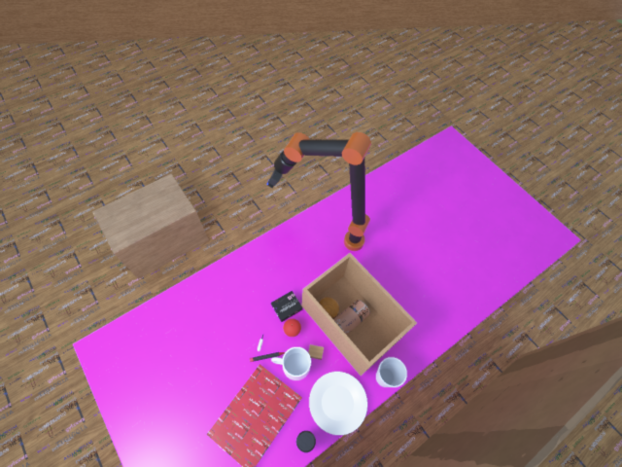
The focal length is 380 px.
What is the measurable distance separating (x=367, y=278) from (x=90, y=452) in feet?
5.705

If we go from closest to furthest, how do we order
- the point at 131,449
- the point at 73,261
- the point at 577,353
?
the point at 131,449 → the point at 577,353 → the point at 73,261

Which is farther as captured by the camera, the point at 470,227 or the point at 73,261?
the point at 73,261

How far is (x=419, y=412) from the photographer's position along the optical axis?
206.5cm

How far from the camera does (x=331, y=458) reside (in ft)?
6.390

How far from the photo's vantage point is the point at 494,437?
1.339m

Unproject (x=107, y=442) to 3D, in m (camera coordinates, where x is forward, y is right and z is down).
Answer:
(1.947, -1.032, 1.056)

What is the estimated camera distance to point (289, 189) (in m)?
2.724

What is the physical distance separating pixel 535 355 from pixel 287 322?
4.818 ft

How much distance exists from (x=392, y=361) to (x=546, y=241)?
826 mm

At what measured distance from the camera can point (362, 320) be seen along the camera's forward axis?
1280mm

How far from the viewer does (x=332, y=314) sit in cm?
127.2

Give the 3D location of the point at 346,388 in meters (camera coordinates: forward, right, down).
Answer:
(1.217, 0.112, 0.491)

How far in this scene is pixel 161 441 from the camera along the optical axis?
113.3 centimetres

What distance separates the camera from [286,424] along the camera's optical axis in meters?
1.166

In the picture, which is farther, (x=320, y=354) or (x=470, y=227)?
(x=470, y=227)

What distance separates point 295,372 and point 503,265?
86.7 cm

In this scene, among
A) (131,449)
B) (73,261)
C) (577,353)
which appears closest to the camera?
(131,449)

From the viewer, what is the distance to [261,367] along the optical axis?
4.025ft

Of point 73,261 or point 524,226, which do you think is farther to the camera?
point 73,261

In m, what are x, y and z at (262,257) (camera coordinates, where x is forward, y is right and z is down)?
(1.427, -0.179, 0.088)

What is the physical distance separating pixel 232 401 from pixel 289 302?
1.159ft

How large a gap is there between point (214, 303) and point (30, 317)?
1.589m
